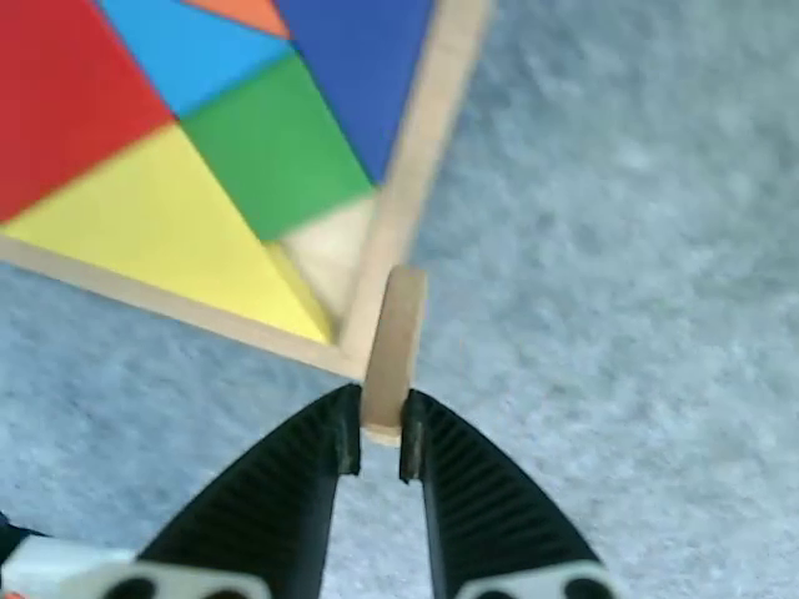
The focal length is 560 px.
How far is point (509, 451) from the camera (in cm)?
18.9
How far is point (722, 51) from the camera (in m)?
0.122
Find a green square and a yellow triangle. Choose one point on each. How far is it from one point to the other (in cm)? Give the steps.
Green square: at (270, 140), depth ≈ 13.5 cm
Yellow triangle: at (147, 217), depth ≈ 15.1 cm
Offset in the image plane ≈ 4.0 cm
Depth offset = 15.1 − 13.5 = 1.6 cm
Straight-line distance = √(offset in the image plane² + depth offset²) = √(4.0² + 1.6²) = 4.3 cm
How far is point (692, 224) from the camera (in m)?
0.142
